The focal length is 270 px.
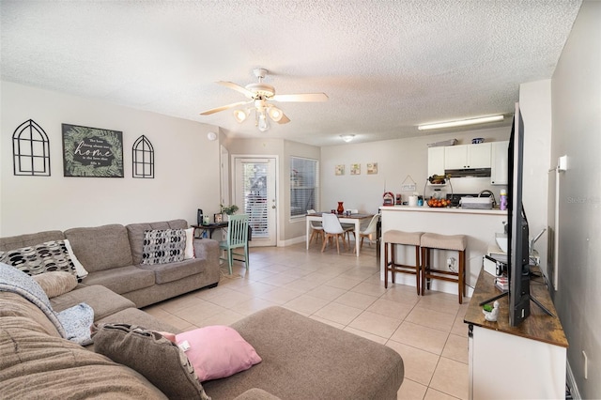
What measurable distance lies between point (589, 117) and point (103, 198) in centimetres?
472

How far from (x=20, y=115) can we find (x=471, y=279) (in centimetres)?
557

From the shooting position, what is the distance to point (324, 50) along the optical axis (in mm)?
2273

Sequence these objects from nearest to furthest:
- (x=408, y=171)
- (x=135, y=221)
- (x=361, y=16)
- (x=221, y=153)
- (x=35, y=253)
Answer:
(x=361, y=16) → (x=35, y=253) → (x=135, y=221) → (x=221, y=153) → (x=408, y=171)

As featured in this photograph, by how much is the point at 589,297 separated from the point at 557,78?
2.13 m

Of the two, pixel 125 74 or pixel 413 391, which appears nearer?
pixel 413 391

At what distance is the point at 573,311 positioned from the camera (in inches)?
69.4

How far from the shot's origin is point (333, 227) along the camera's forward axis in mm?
5598

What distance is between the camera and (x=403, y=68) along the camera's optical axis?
262 cm

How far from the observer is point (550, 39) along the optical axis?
2.12 meters

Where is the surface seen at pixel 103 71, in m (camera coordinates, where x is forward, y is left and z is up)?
(2.65, 1.91, 1.25)

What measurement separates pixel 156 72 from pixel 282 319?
8.43 ft

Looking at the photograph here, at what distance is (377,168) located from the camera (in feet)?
22.0

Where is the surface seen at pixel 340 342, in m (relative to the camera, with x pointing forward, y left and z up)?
(1.52, -0.22, -0.79)

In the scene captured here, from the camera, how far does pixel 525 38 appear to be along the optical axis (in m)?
2.10

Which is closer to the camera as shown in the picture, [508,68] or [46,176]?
[508,68]

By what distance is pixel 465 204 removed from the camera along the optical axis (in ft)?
11.7

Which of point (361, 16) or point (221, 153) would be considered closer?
point (361, 16)

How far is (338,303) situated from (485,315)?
6.27 feet

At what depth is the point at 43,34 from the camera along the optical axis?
2020 millimetres

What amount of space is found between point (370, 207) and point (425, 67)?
180 inches

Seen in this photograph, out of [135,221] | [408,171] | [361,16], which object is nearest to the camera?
[361,16]

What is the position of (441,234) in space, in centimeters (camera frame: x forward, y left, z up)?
(361, -187, -45)
